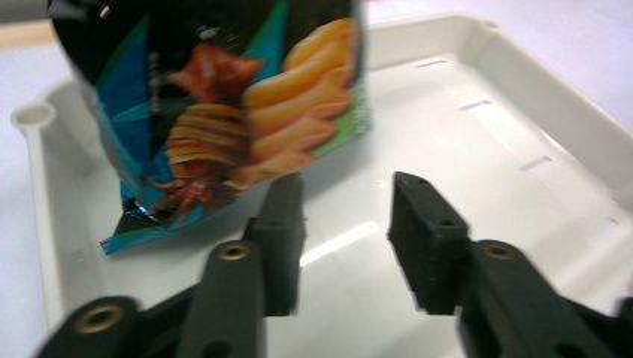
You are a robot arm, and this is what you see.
Q1. In this image, which is closer: pixel column 48, row 69 or pixel column 267, row 243?
A1. pixel column 267, row 243

Q2. Range to pixel column 156, row 69?
A2. 101 millimetres

Q3. In this picture, how far from the camera is pixel column 585, row 197?
A3. 227 millimetres

Q4. Give me the depth of pixel column 454, row 303.
A4. 77 millimetres

Q5. What is the depth value of pixel column 327, row 178?
A5. 199 millimetres

Q6. Depth to pixel column 370, row 336, please.
A6. 154 millimetres

